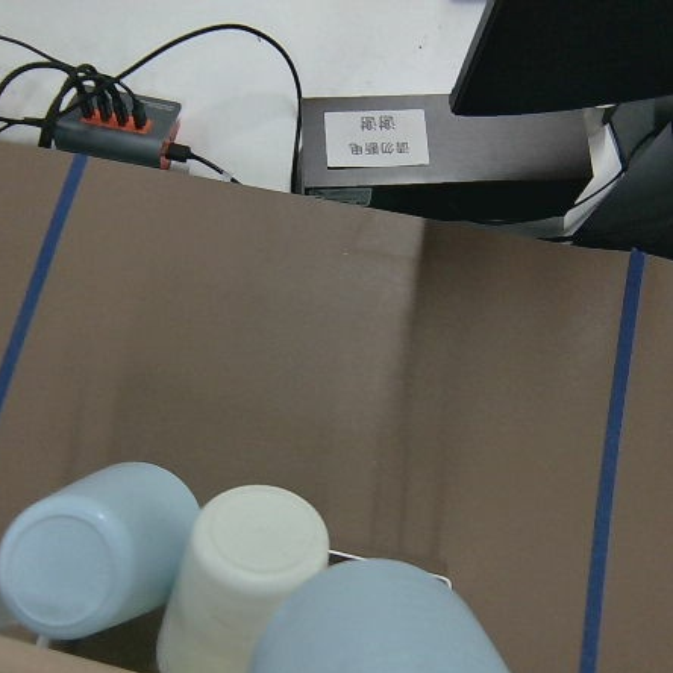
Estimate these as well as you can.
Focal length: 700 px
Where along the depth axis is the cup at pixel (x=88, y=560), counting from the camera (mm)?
277 mm
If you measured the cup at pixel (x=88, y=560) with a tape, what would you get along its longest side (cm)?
9.8 cm
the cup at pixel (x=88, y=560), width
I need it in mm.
59 mm
